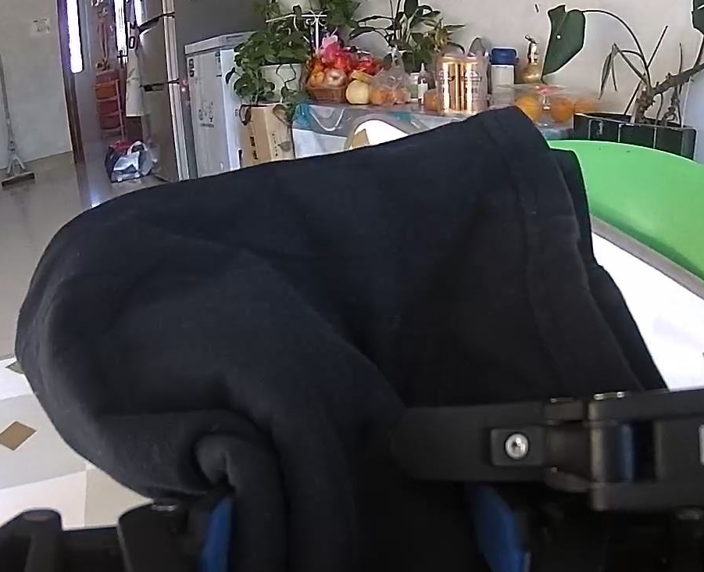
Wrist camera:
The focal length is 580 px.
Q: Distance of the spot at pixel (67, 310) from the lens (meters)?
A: 0.154 meters.
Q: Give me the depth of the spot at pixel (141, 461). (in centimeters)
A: 13.2 centimeters.
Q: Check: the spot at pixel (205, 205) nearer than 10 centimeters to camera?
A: No.
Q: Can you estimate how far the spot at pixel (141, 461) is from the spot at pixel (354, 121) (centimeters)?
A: 191.0 centimeters.
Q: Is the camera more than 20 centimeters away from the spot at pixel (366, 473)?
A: No.
